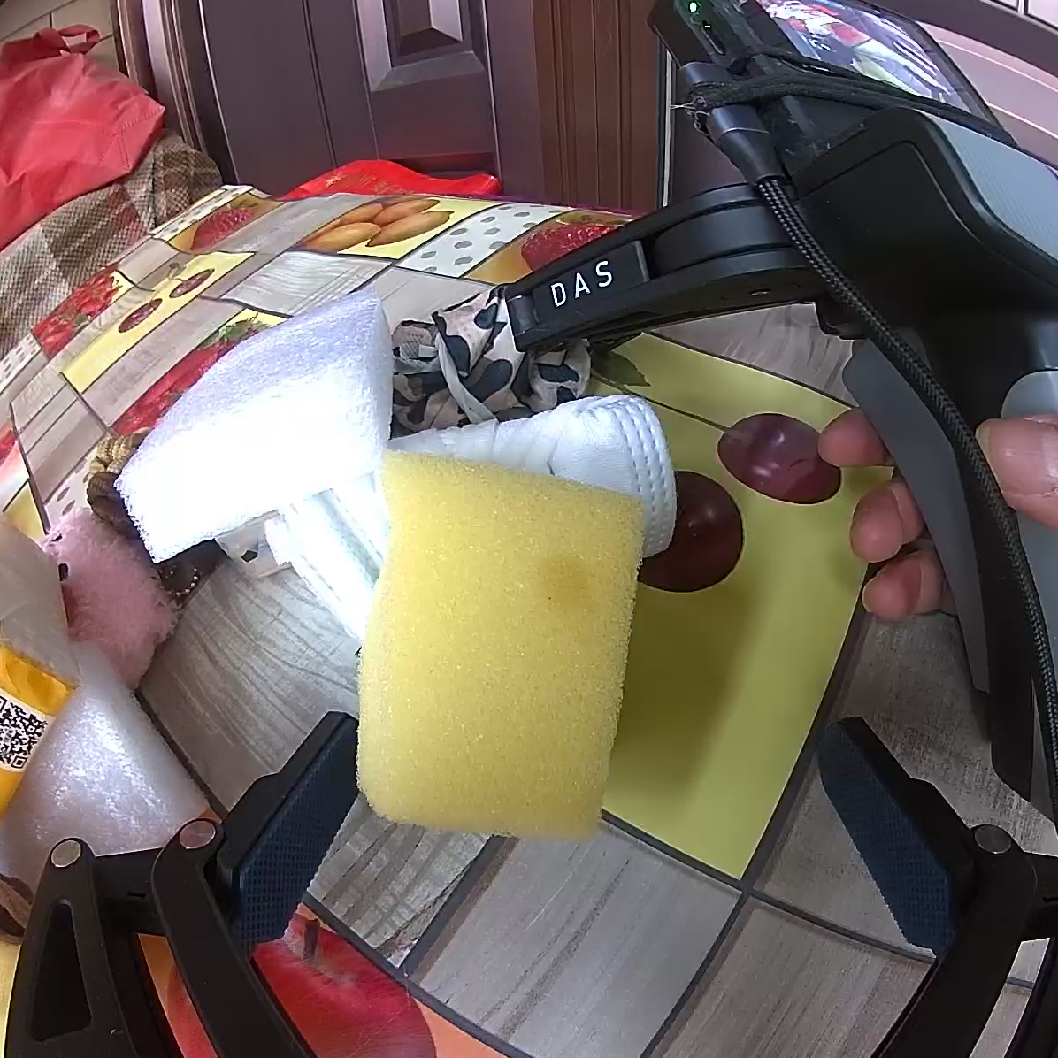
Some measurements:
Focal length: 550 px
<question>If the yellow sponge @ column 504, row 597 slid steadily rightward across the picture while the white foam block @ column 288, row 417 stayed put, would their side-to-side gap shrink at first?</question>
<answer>No.</answer>
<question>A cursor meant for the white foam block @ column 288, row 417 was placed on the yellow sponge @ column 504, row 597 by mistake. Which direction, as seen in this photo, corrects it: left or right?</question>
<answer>Left.</answer>
